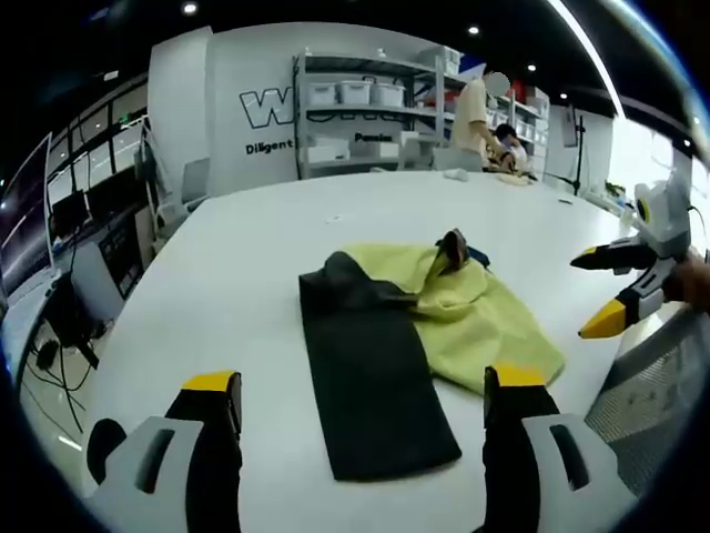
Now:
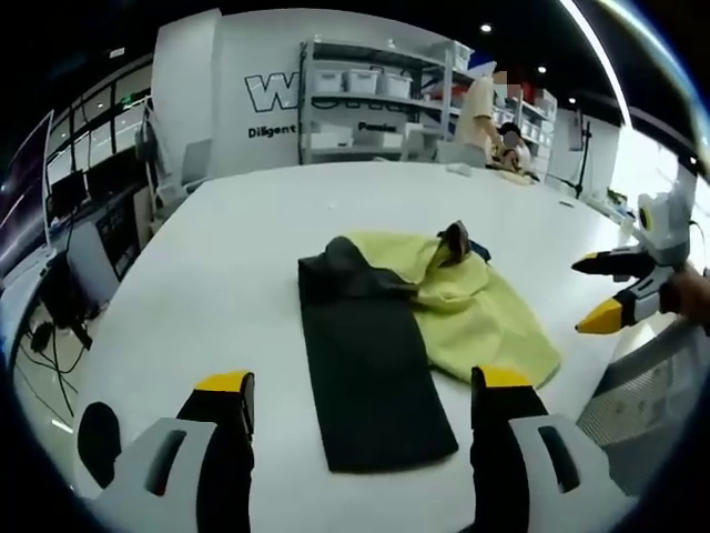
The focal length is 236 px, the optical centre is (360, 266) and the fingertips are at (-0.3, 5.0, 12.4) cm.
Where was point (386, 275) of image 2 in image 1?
[385, 287]
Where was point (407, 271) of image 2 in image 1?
[406, 282]
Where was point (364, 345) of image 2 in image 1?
[365, 357]
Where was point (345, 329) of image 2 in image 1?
[346, 341]
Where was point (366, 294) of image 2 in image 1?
[365, 306]
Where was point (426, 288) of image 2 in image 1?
[425, 297]
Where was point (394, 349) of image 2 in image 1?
[394, 359]
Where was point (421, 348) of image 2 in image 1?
[421, 357]
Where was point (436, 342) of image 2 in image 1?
[437, 350]
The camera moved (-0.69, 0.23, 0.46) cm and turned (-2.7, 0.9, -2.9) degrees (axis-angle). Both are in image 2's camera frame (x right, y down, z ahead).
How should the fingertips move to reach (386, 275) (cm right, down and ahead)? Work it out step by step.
Same point in image 1: (385, 287)
Lens distortion: small
Without the rotation = (385, 287) rotated by (2.7, -0.9, 2.9) degrees = (380, 277)
Shift in x = 380 - 386 = -6 px, too small to triangulate
Depth ≈ 28.2 cm
Right of the camera = (x - centre x) × depth / focal length = (386 - 360) × 28.2 / 236 = 3.1 cm
Down from the camera = (y - centre y) × depth / focal length = (275 - 266) × 28.2 / 236 = 1.1 cm
From the fingertips = (right, down, depth) - fingertips = (3.1, 1.1, 28.2) - (-0.3, 5.0, 12.4) = (3.4, -3.9, 15.8) cm
Between the fingers? no
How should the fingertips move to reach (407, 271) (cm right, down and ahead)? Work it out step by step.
Same point in image 1: (406, 282)
Lens distortion: small
Without the rotation = (406, 282) rotated by (2.7, -0.9, 2.9) degrees = (401, 273)
Shift in x = 401 - 407 = -6 px, too small to triangulate
Depth ≈ 29.9 cm
Right of the camera = (x - centre x) × depth / focal length = (407 - 360) × 29.9 / 236 = 6.0 cm
Down from the camera = (y - centre y) × depth / focal length = (271 - 266) × 29.9 / 236 = 0.6 cm
From the fingertips = (right, down, depth) - fingertips = (6.0, 0.6, 29.9) - (-0.3, 5.0, 12.4) = (6.3, -4.4, 17.5) cm
Between the fingers? no
